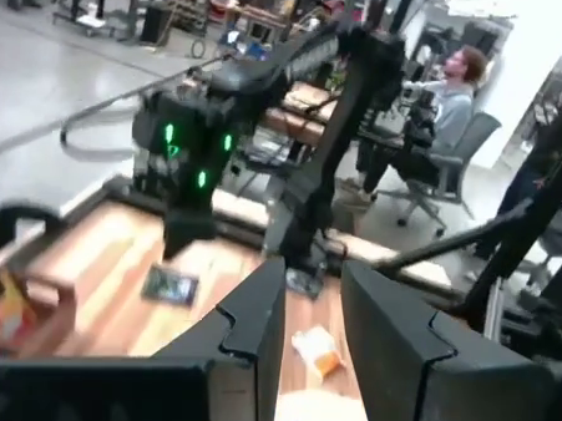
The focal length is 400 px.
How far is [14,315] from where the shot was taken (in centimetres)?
44.5

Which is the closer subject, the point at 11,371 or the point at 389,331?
the point at 11,371

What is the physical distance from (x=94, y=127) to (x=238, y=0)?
3.08m

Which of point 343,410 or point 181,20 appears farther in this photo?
point 181,20

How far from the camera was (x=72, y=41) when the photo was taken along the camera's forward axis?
181.22 inches

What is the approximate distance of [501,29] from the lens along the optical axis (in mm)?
4453

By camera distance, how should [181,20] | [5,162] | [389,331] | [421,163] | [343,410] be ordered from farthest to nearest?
[181,20] > [421,163] > [5,162] > [343,410] > [389,331]

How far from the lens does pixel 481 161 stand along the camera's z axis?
4846mm

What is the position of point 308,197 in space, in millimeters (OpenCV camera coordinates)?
(47, -22, 692)

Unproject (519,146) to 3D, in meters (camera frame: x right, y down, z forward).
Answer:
(2.853, -0.769, 4.776)

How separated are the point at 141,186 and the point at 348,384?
382mm

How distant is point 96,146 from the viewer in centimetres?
267.8

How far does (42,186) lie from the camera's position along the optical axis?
2110 millimetres

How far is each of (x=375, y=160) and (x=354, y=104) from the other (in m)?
2.63

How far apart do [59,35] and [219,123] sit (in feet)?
17.16

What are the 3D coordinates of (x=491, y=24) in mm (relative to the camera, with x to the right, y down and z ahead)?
(2373, -2099, 4476)

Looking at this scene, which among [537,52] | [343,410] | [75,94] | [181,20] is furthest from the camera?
[181,20]

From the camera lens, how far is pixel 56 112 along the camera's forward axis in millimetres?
2920

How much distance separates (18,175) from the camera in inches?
84.01

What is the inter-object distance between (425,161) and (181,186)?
2.74 m

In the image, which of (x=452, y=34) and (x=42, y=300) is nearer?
(x=42, y=300)

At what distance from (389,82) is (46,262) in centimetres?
56.6

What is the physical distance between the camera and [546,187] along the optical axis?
64.4 cm
